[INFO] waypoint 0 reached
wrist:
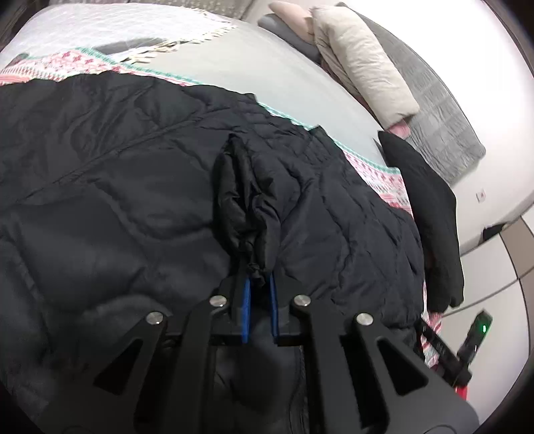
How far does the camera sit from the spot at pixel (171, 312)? 0.103 metres.
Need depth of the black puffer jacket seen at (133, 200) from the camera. 0.121 metres.
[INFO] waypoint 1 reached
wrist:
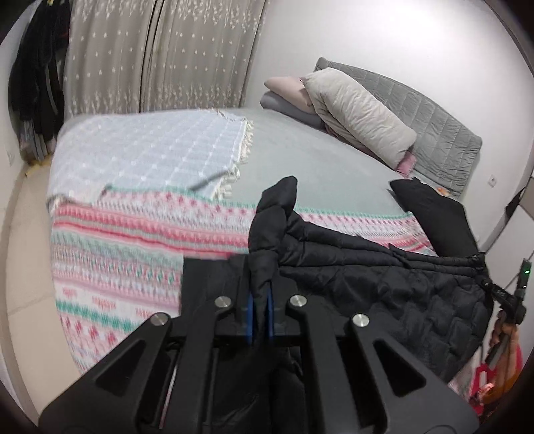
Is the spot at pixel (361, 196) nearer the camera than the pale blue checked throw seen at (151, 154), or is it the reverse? The pale blue checked throw seen at (151, 154).
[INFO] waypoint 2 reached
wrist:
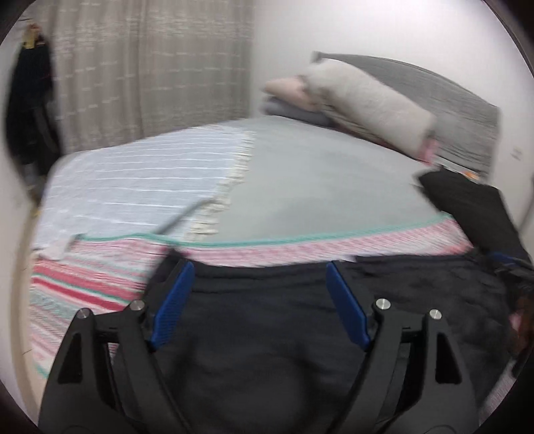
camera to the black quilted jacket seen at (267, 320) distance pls 0.221 metres.
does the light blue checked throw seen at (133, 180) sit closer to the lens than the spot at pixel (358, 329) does No.
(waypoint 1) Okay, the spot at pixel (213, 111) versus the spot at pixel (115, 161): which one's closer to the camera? The spot at pixel (115, 161).
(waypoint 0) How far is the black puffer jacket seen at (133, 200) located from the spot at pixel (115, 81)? 0.171 metres.
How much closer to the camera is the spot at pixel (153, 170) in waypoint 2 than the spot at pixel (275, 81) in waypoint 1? 0.832 metres.
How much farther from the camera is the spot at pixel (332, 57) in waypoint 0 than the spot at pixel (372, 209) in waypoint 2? 0.427 metres.
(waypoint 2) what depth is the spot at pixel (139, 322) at 0.062 metres.
